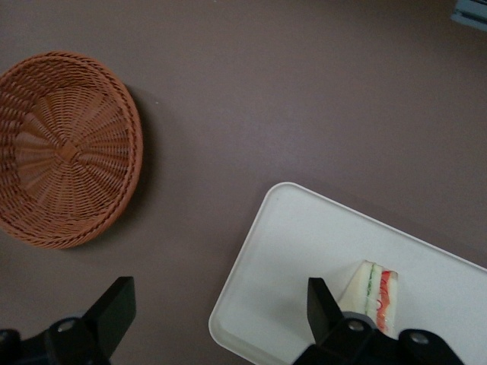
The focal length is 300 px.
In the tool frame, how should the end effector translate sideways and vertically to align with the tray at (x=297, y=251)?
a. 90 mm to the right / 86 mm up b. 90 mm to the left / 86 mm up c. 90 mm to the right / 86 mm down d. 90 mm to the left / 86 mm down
c
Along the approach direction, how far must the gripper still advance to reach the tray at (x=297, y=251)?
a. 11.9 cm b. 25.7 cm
b
